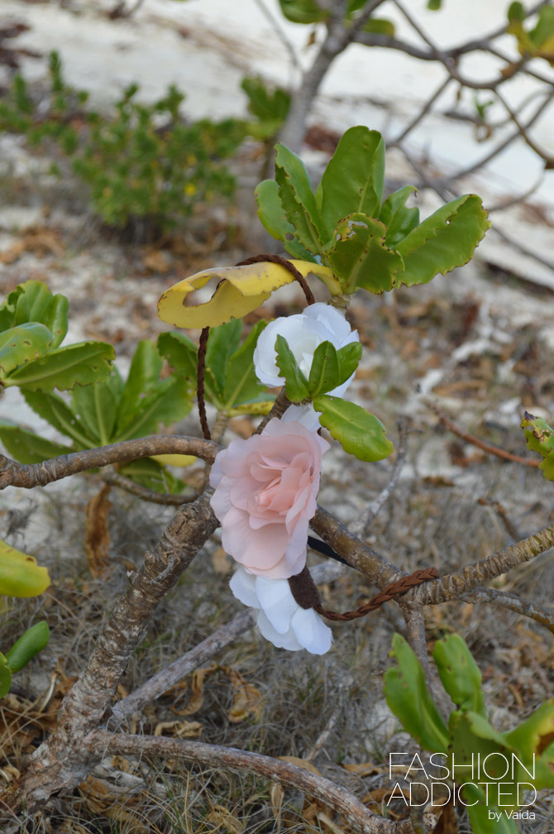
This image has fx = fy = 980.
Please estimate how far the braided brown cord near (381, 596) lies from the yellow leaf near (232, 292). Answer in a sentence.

The direct distance between the braided brown cord near (381, 596) and the yellow leaf near (232, 292) works out to 17.1 centimetres.

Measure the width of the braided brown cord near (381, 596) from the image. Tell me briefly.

The braided brown cord near (381, 596) measures 0.6 centimetres across.

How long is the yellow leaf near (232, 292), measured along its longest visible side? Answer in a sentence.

The maximum extent of the yellow leaf near (232, 292) is roughly 8.8 centimetres.

